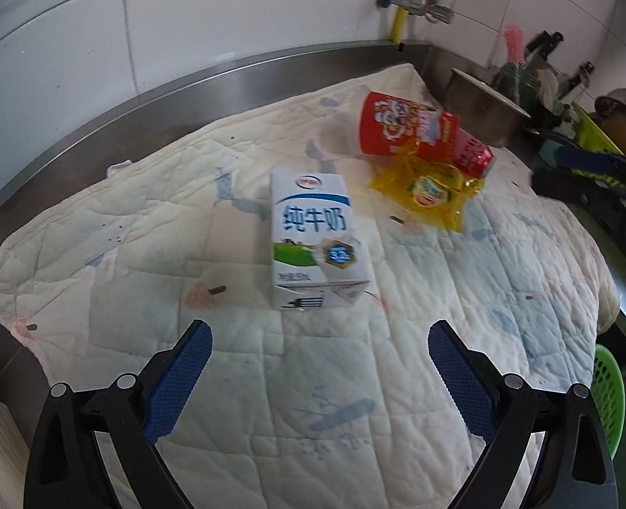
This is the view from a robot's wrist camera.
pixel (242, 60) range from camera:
0.220 m
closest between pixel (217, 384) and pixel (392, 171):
pixel (217, 384)
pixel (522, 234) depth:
0.287 m
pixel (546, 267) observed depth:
0.260 m
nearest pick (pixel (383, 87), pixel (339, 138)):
pixel (339, 138)
